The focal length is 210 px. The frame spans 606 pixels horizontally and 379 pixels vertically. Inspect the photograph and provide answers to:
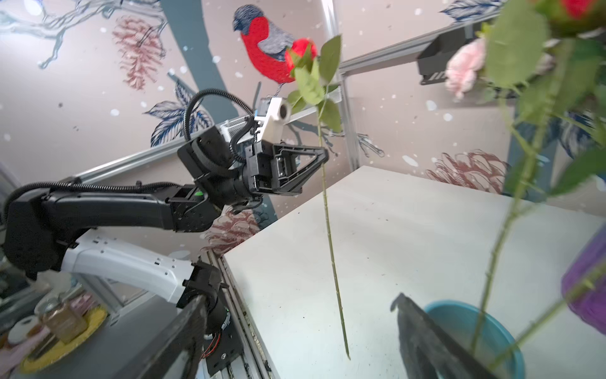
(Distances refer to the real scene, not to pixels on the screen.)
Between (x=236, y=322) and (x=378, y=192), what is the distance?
0.591 m

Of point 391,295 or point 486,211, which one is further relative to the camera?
point 486,211

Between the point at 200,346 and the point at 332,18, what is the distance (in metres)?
0.986

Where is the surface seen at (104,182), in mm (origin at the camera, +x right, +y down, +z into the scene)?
(-537, -10, 577)

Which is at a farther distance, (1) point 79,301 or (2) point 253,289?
(1) point 79,301

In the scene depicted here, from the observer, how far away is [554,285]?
1.241 feet

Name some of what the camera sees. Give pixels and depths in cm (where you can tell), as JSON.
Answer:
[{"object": "blue vase", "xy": [469, 330], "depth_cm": 19.8}, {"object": "red rose", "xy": [300, 49]}]

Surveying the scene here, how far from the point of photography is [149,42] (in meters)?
0.575

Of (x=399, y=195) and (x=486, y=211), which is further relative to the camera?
(x=399, y=195)

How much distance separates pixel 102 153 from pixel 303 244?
0.603m

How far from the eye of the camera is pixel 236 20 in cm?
67.3

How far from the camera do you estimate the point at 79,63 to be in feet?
1.685

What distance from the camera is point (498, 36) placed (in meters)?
0.153

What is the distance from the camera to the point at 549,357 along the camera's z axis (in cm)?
30.6

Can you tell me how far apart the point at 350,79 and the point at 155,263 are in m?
0.873

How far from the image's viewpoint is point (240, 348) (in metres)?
0.435

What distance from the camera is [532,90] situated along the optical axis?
0.497ft

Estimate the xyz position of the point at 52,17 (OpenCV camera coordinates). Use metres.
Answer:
(-0.561, -0.355, 0.477)
